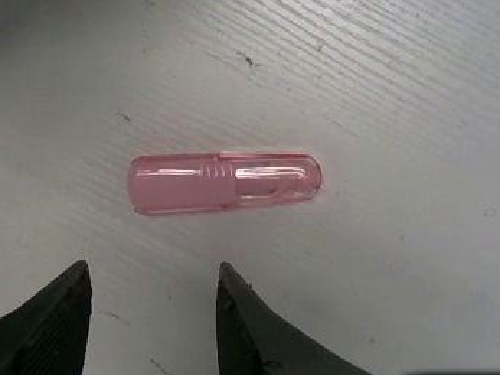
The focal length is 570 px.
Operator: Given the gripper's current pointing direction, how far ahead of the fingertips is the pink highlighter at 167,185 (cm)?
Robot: About 8.9cm along the axis.
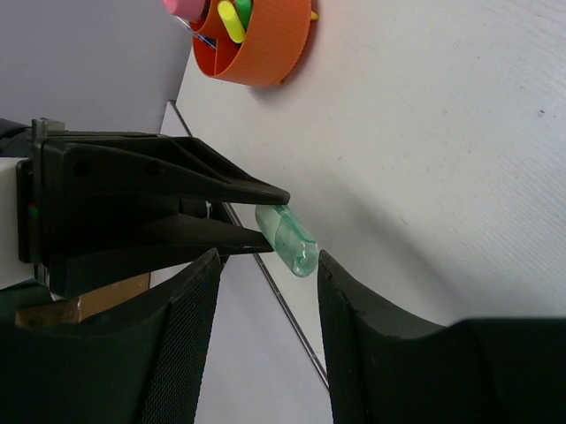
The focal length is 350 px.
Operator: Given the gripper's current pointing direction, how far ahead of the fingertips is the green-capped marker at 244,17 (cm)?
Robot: About 29.5cm along the axis.
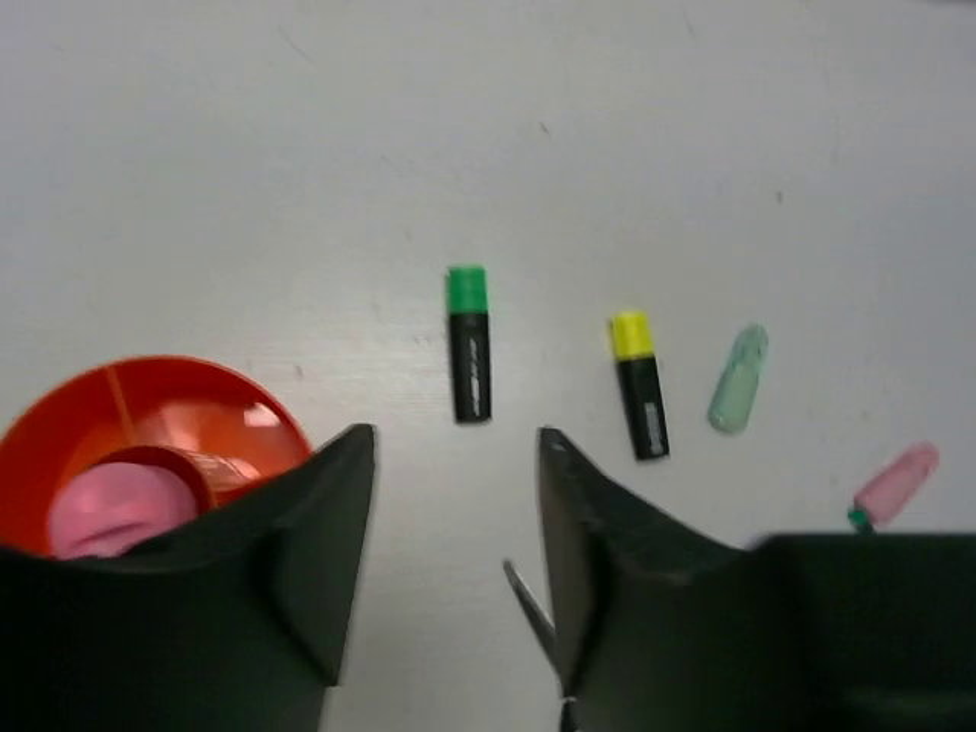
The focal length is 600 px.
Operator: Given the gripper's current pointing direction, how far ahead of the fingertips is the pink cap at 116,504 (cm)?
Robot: About 1.5cm along the axis.
